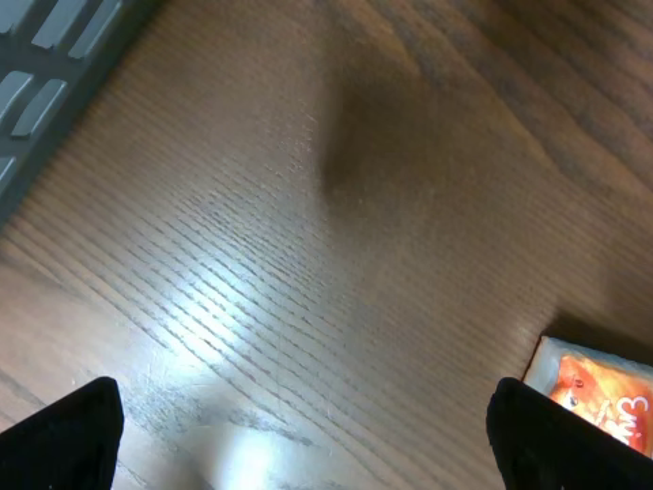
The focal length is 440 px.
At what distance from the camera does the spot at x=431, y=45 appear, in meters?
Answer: 0.20
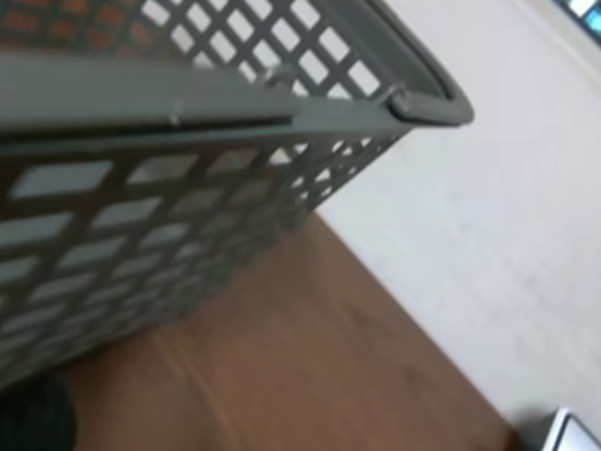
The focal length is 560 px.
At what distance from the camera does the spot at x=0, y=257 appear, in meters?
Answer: 0.17
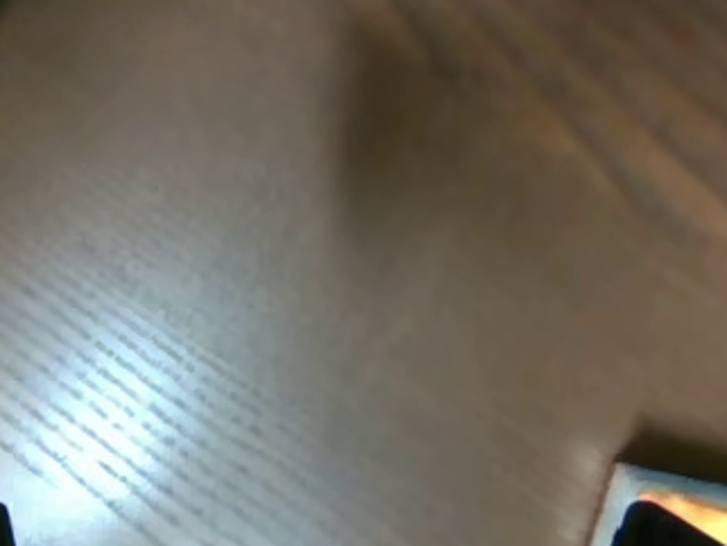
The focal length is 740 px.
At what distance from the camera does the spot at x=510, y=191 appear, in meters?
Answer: 0.23
